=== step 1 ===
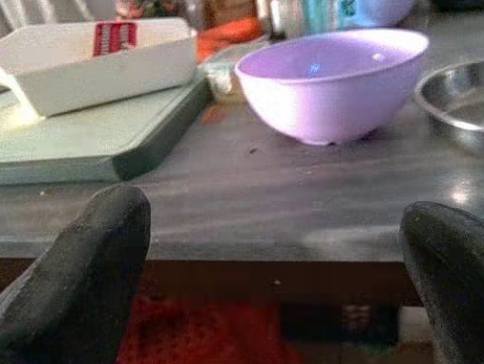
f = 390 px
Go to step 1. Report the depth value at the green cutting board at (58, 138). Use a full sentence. From the lens, the green cutting board at (58, 138) is about 0.375 meters away.
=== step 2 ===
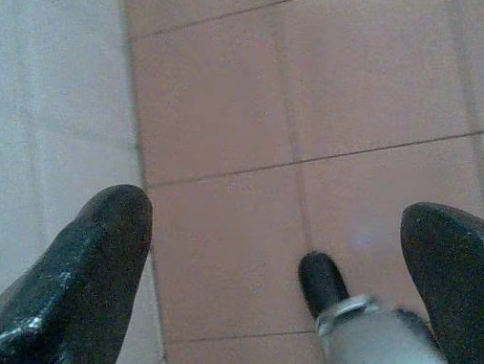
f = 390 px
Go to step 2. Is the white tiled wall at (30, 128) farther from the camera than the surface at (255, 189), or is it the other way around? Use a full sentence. Of the white tiled wall at (30, 128) and the surface at (255, 189), the one with the larger depth is the surface at (255, 189).
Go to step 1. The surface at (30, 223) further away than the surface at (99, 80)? No.
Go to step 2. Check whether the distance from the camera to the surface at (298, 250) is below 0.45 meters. No.
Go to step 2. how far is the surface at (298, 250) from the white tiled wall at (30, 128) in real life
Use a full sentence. The vector from the white tiled wall at (30, 128) to the surface at (298, 250) has a length of 0.454 meters.
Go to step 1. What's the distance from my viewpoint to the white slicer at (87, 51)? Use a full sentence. The white slicer at (87, 51) lies at roughly 0.455 meters from the camera.
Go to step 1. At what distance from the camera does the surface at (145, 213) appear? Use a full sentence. The photo places the surface at (145, 213) at a depth of 0.096 meters.
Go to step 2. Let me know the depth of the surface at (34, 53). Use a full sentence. As far as I can tell, the surface at (34, 53) is 0.537 meters from the camera.
